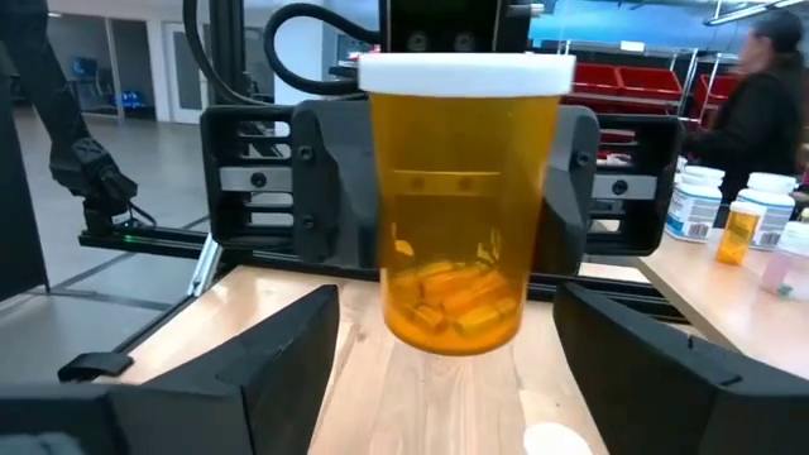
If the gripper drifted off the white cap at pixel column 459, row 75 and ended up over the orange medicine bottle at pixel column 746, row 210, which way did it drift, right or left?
right
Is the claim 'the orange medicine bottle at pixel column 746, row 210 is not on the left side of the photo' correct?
yes
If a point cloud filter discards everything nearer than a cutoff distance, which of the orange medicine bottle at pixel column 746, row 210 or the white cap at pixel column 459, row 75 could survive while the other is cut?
the orange medicine bottle
